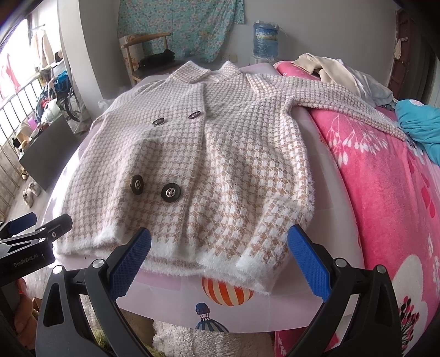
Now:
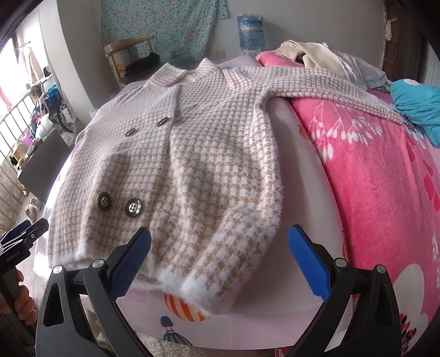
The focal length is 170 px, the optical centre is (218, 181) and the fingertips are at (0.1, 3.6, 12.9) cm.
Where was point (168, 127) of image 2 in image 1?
[202, 121]
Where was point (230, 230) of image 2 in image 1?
[277, 213]
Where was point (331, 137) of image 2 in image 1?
[346, 146]
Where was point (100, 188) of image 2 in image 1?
[133, 171]
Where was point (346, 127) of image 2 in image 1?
[358, 138]
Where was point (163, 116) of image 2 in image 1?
[193, 110]
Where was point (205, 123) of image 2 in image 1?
[237, 121]
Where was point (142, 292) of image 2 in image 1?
[178, 279]
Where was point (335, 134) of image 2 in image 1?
[349, 144]
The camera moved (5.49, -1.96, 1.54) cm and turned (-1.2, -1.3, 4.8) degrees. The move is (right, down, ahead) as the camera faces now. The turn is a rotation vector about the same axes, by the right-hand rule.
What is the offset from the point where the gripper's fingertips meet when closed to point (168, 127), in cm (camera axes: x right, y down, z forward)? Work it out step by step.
In image 1: (202, 121)
Lens distortion: too large to triangulate
Depth ≈ 26.1 cm
Right of the camera ≈ -8.3 cm
Down from the camera ≈ -8.9 cm
From the fingertips = (right, down, depth) - fingertips = (-8.3, -8.9, 26.1) - (0.1, 3.6, 12.9) = (-8.4, -12.5, 13.2) cm
Between the fingers? no
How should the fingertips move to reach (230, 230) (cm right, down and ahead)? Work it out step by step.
In image 1: (277, 213)
Lens distortion: too large to triangulate
Depth ≈ 14.7 cm
Right of the camera ≈ 1.1 cm
Down from the camera ≈ 4.4 cm
From the fingertips = (right, down, depth) - fingertips = (1.1, 4.4, 14.7) - (0.1, 3.6, 12.9) = (1.0, 0.8, 1.8) cm
Between the fingers? no
